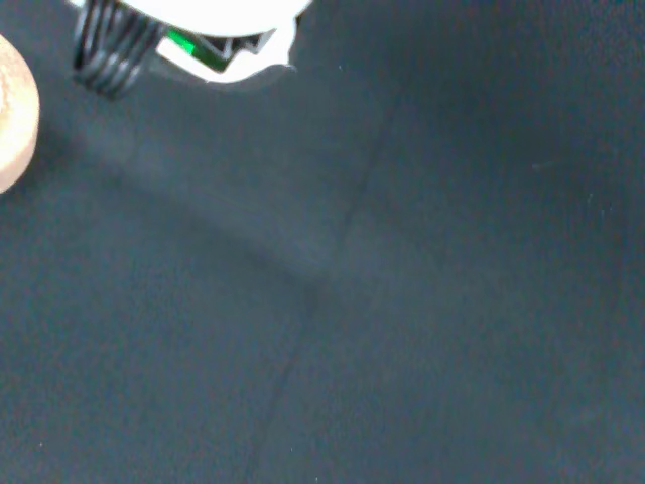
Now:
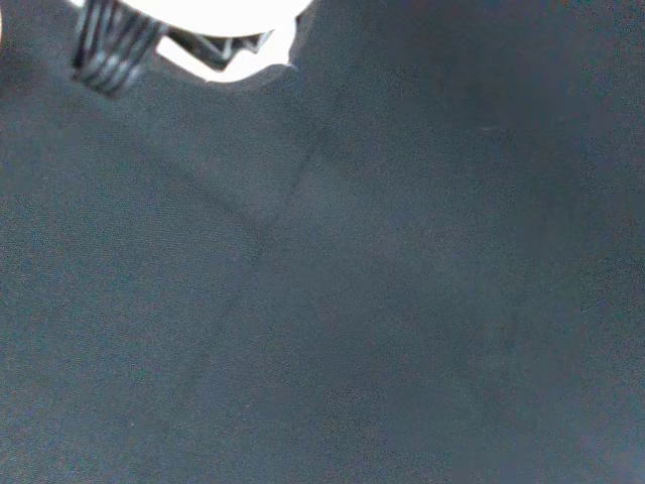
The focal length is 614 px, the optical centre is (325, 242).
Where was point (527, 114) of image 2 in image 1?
[579, 150]
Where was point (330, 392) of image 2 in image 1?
[406, 463]
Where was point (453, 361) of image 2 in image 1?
[540, 420]
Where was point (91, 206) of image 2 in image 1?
[136, 277]
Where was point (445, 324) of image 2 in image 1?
[526, 378]
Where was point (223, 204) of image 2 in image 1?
[270, 265]
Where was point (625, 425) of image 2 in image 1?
out of view
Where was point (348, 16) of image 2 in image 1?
[378, 72]
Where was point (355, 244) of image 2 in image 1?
[413, 297]
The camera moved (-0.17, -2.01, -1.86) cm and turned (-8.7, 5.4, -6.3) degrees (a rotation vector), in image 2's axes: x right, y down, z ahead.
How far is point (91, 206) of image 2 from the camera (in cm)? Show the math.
Same point in image 1: (136, 277)
Lens distortion: small
Without the rotation = (136, 277) rotated by (8.7, -5.4, 6.3) degrees = (72, 158)
Parallax in y = 158 - 206 = -48 px
Pixels from centre = 158 - 242 = -84 px
Depth = (focal length * move down - pixels from centre * move ahead) / parallax = (614 * (-2.01) - (-84) * (-1.86)) / (-48) = (-1234.14 - 156.24) / (-48) = -1390.38 / (-48) = 29.0 cm
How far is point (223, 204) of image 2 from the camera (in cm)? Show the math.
Same point in image 1: (270, 265)
Lens distortion: small
Without the rotation = (270, 265) rotated by (8.7, -5.4, 6.3) degrees = (213, 162)
Parallax in y = 162 - 204 = -42 px
Pixels from centre = 162 - 242 = -80 px
Depth = (focal length * move down - pixels from centre * move ahead) / parallax = (614 * (-2.01) - (-80) * (-1.86)) / (-42) = (-1234.14 - 148.8) / (-42) = -1382.94 / (-42) = 32.9 cm
